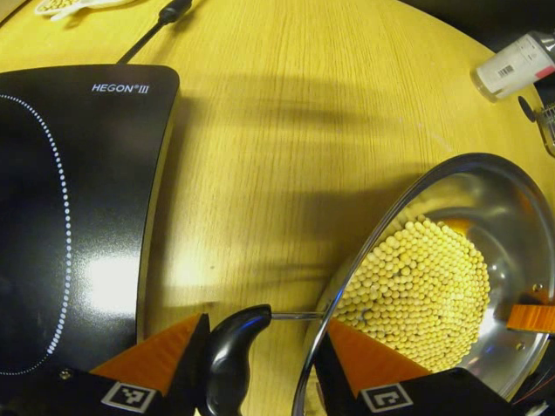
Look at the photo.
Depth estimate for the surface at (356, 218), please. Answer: Around 18.7 centimeters
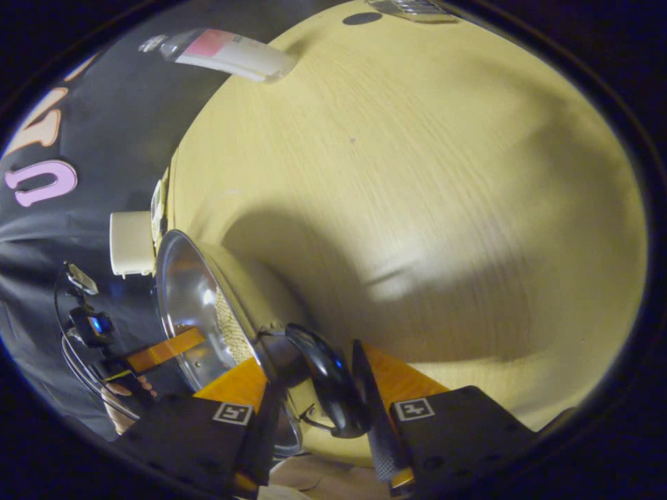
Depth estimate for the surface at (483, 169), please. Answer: Around 9.6 centimeters
